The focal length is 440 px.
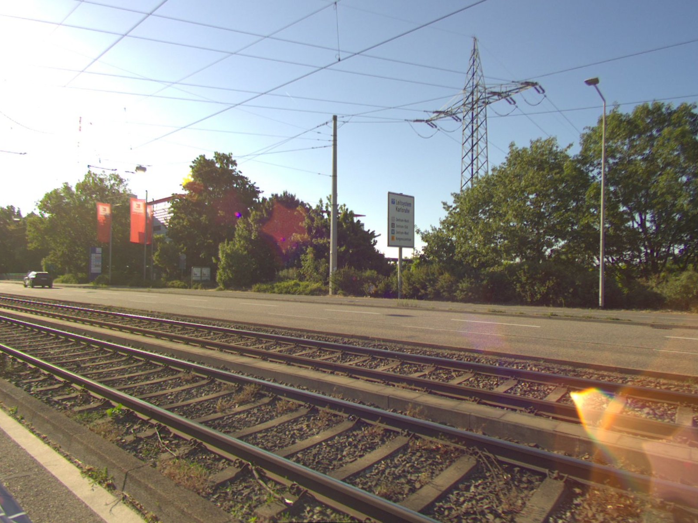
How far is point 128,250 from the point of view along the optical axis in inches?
2305

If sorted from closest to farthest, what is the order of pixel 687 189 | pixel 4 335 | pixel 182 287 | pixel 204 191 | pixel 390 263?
pixel 4 335, pixel 687 189, pixel 390 263, pixel 182 287, pixel 204 191

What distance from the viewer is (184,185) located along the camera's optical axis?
4573 cm

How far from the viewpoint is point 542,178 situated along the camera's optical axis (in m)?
25.0

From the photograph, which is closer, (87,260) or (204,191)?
(204,191)

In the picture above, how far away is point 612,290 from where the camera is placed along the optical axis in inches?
749

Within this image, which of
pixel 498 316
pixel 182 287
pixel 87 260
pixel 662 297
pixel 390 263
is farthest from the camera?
pixel 87 260

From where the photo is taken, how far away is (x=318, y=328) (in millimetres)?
11828

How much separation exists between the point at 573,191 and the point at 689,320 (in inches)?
541

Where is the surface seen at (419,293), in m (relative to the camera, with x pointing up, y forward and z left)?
(-1.66, 23.65, -3.76)

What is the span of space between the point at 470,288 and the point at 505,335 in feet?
36.5

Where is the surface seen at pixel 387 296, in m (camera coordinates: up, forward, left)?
(-2.01, 26.19, -2.25)

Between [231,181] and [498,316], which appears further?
[231,181]

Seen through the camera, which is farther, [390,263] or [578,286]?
[390,263]

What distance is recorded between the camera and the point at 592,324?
46.7 ft

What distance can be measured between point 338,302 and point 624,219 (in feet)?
47.8

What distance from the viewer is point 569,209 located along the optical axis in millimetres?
24175

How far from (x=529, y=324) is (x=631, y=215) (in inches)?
554

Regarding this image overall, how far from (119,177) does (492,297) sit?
56049 millimetres

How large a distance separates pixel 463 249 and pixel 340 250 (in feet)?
29.1

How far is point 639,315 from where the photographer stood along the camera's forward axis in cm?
1594

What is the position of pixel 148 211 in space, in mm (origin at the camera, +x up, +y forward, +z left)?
(5662, 49588, 23408)

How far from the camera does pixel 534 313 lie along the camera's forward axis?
17.0 meters
